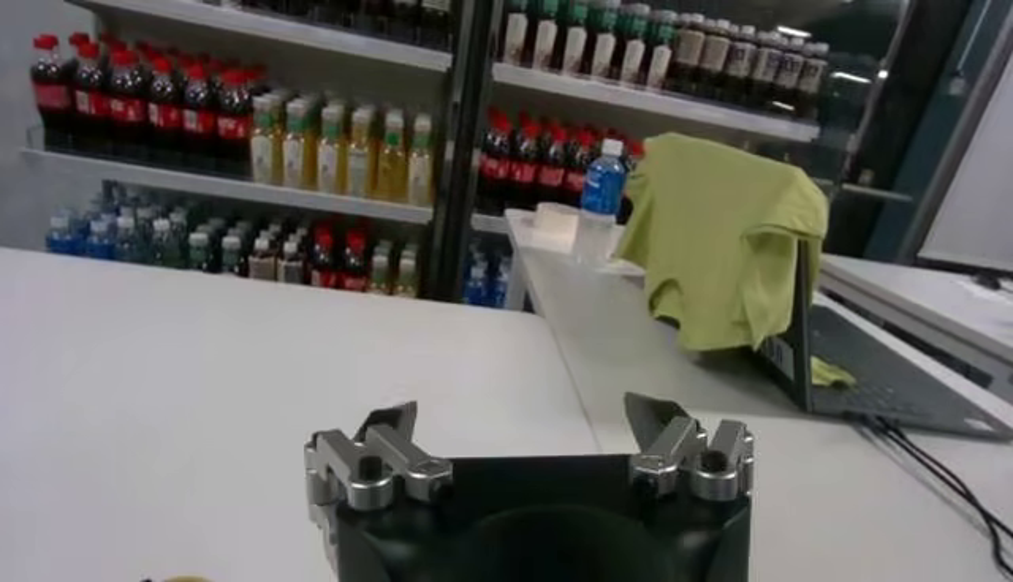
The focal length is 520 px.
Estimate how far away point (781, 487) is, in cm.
41.3
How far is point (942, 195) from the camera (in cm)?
212.6
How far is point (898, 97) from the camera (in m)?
2.162
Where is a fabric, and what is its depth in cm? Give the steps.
Location: (730, 206)
Edges: (698, 349), (738, 151)
Apparent span = sqrt((738 - 698)**2 + (349 - 151)**2) = 202 px
Actual span ~ 20.8 cm
Distance from the camera = focal length * actual span / apparent span = 520 * 20.8 / 202 = 53.5 cm
